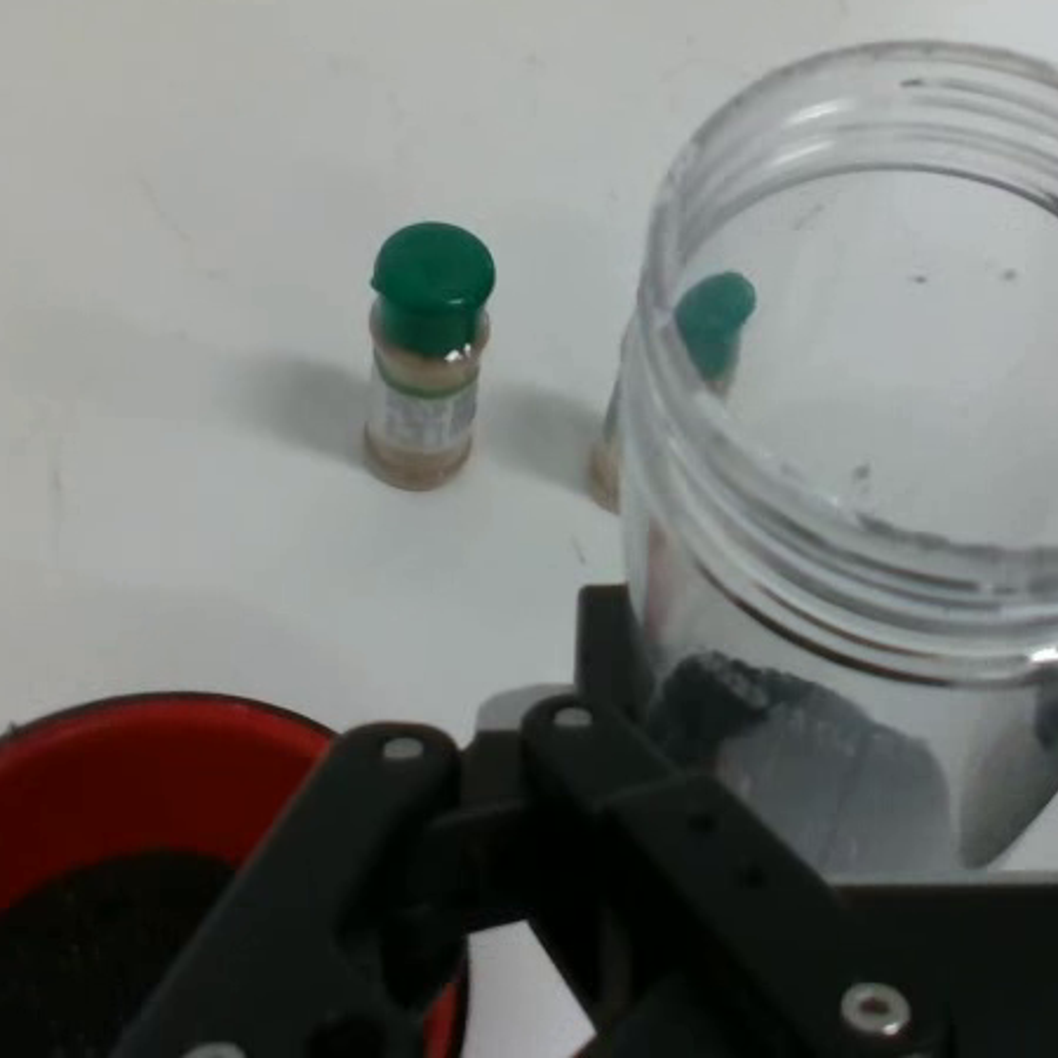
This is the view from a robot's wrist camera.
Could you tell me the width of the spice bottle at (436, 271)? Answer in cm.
3.3 centimetres.
